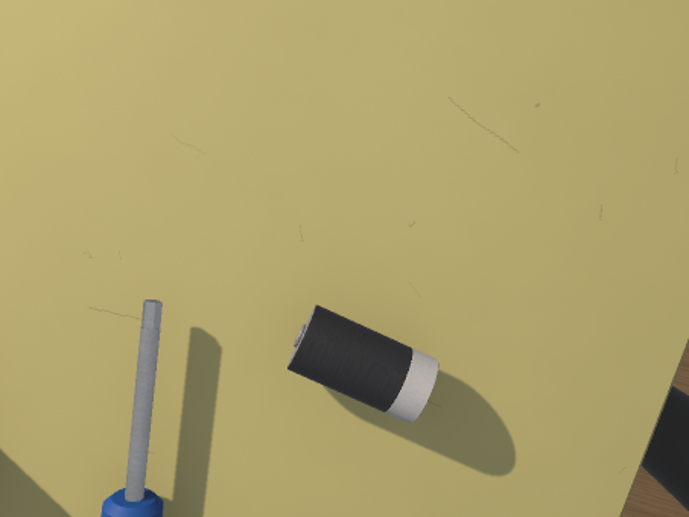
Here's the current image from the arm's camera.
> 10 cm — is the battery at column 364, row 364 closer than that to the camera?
No
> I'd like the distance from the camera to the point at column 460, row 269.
25.0 cm
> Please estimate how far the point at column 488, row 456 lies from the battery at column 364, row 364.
7.3 cm
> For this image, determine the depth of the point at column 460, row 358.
25.4 cm
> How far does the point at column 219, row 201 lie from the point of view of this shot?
24.7 cm
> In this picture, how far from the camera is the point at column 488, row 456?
25.9 cm
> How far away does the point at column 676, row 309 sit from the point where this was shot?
25.2 cm
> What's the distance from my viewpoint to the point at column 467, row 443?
25.8 cm
